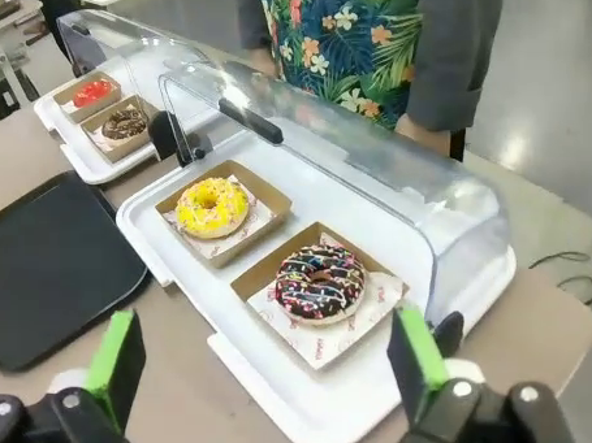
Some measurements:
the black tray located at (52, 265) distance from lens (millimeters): 632
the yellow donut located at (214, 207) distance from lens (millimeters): 621
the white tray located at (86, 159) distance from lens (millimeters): 806
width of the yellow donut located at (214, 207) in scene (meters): 0.092
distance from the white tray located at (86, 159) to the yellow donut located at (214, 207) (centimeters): 31.4
